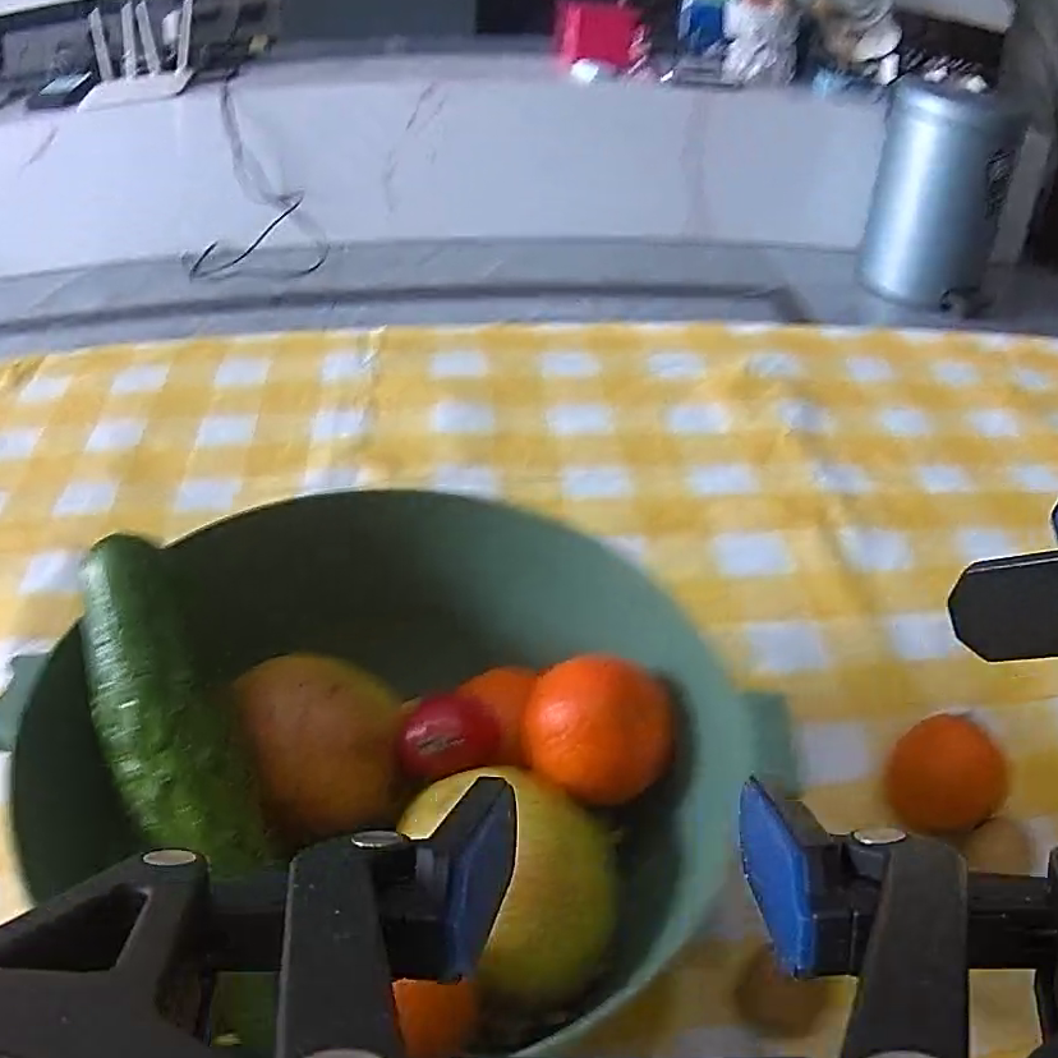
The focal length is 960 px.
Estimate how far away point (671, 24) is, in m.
1.70
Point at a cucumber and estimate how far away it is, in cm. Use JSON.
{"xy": [176, 758], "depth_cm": 22.3}
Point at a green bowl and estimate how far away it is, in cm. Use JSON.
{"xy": [418, 585], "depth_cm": 31.6}
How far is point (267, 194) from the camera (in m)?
1.51
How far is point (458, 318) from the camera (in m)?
1.43
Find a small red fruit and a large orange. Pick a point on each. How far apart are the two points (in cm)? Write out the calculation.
Small red fruit: pixel (446, 735), depth ~ 26.0 cm
Large orange: pixel (596, 723), depth ~ 25.9 cm
Gap across the image ~ 4.2 cm
Depth gap = 26.0 - 25.9 = 0.1 cm
Total distance = sqrt(gap across the image**2 + depth gap**2) = sqrt(4.2**2 + 0.1**2) = 4.2 cm
